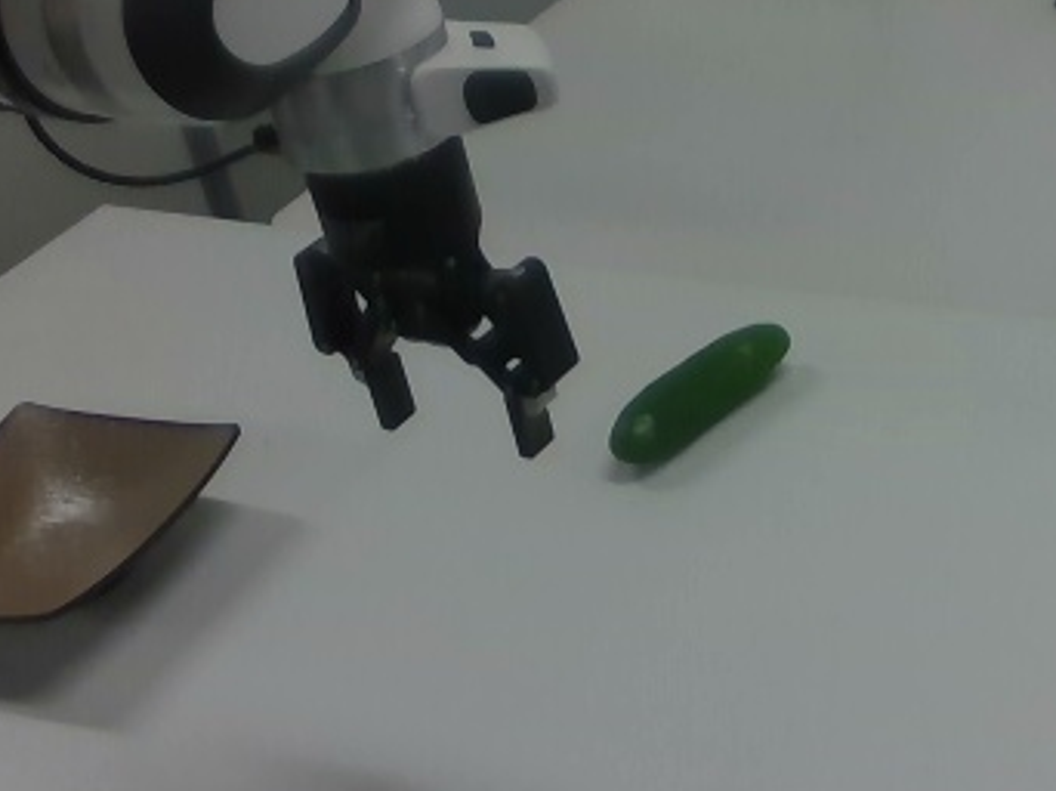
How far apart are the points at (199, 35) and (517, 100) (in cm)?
16.9
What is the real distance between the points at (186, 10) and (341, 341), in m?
0.28
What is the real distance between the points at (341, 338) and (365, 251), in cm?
10.7
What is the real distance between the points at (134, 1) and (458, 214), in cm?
20.4
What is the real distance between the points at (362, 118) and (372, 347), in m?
0.15
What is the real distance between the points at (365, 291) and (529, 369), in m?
0.10
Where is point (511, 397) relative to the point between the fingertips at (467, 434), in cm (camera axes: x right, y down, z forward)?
2.8, -1.9, -5.4
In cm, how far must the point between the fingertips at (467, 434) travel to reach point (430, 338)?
6.6
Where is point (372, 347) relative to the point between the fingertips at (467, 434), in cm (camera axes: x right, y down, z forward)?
-4.4, -4.4, -2.4
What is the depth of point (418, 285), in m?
0.89
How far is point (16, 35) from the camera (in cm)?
73.8
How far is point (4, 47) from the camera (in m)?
0.75
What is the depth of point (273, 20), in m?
0.73
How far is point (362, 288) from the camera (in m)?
0.92
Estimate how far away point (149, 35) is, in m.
0.71
